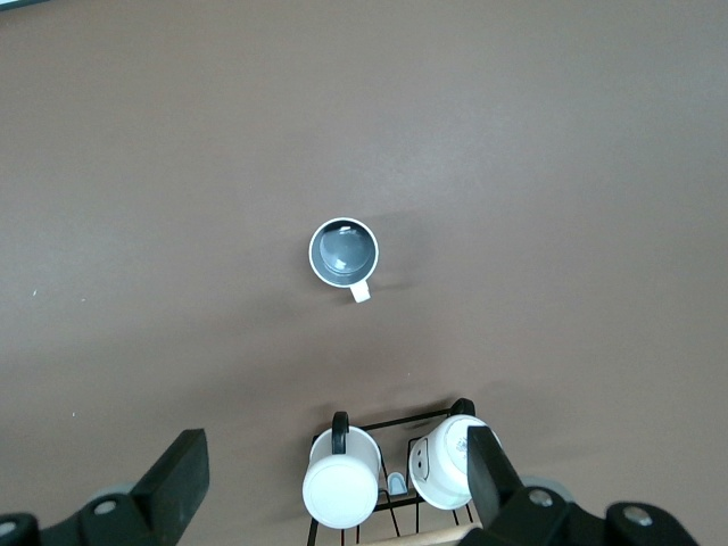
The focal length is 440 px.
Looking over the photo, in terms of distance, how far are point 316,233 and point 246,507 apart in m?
0.435

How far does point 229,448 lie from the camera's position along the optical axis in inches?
25.66

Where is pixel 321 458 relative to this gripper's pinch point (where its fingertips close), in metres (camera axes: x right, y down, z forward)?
(-0.044, 0.161, 0.363)

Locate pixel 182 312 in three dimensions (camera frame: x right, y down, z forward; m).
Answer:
(-0.262, 0.053, 0.624)

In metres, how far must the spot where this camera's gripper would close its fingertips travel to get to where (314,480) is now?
0.387

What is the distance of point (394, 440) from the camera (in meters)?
0.650

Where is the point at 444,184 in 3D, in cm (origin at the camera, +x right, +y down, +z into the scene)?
(10.5, -12.3, 60.0)

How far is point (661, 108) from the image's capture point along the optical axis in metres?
0.586

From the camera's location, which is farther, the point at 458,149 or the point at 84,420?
the point at 84,420

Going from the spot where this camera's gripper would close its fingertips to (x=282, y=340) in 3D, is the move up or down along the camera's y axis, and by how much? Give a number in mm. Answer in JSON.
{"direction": "down", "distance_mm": 35}

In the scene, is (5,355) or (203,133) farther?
(5,355)

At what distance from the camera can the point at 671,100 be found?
1.919 feet

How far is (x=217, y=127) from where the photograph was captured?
59.0 cm

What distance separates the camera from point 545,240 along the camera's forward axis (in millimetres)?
611

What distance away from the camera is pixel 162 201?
0.603 m

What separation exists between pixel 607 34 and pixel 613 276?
1.062 ft

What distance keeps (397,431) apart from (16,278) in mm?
587

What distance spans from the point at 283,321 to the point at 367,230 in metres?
0.181

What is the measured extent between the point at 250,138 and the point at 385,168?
18.6 centimetres

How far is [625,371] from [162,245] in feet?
2.252

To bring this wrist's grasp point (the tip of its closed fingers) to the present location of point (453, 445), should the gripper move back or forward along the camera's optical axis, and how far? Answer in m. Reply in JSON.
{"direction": "forward", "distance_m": 0.343}

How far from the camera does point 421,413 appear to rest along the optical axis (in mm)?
645

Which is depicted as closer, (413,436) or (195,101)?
(195,101)

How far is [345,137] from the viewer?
59.2cm

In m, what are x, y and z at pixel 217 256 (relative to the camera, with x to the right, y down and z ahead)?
(-0.208, -0.025, 0.614)
